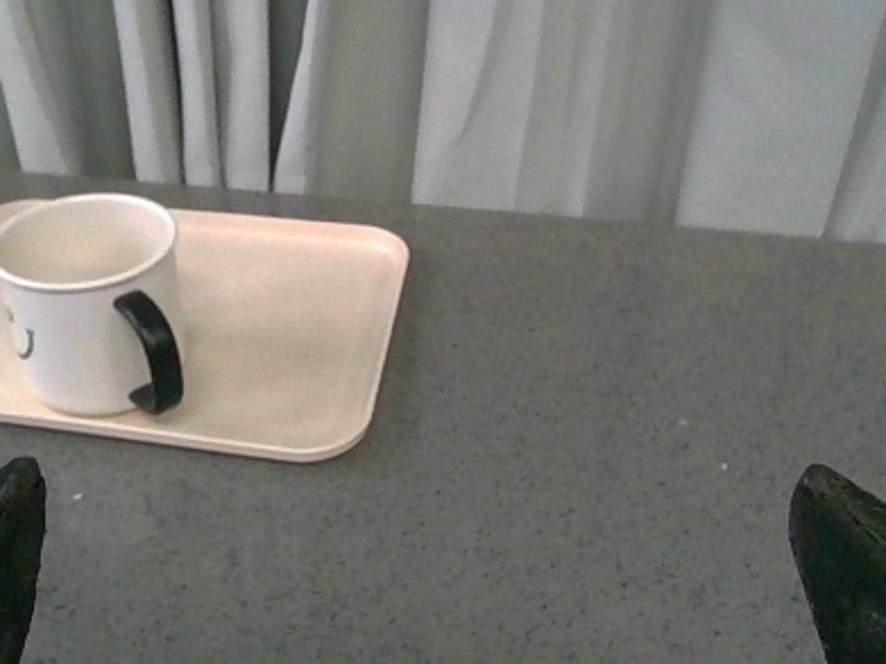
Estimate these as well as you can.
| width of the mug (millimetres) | 82 |
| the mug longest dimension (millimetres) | 119 |
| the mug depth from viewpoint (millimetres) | 502 |
